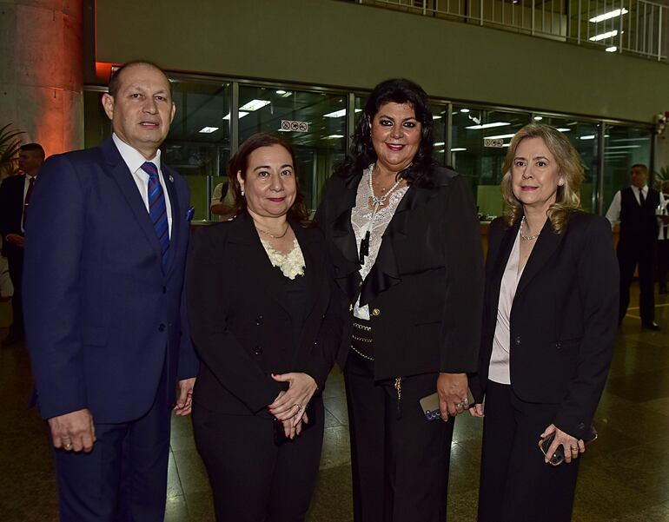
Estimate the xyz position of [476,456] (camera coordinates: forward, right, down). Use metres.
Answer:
(3.45, 0.87, 1.20)

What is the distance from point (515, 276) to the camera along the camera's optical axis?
2.09m

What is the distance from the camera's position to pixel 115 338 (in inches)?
71.6

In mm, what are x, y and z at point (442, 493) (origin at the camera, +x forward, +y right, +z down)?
(2143, 413, 889)

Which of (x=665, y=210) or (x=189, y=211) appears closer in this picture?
(x=189, y=211)

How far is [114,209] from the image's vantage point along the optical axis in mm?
1790

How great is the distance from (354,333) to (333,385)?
2.87m

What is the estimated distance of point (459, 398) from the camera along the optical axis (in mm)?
2002

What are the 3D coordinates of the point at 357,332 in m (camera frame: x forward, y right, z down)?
(2.13, 0.09, 0.27)

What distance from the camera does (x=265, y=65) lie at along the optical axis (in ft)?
24.8

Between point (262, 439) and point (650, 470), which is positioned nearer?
point (262, 439)

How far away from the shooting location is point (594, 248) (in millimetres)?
1910

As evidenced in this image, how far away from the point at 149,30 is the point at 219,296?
617cm

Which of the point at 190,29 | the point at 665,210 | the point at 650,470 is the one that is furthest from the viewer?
the point at 665,210

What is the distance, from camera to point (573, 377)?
1948mm

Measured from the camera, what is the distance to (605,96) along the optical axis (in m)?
10.3

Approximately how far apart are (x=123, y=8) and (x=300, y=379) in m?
6.42

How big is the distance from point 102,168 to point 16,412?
120 inches

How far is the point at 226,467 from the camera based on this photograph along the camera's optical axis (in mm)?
1841

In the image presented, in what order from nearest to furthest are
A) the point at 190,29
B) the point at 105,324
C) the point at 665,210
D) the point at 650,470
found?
the point at 105,324 < the point at 650,470 < the point at 190,29 < the point at 665,210

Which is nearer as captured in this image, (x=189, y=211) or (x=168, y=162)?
(x=189, y=211)

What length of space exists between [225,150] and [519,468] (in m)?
6.62

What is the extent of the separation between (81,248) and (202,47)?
6190 mm
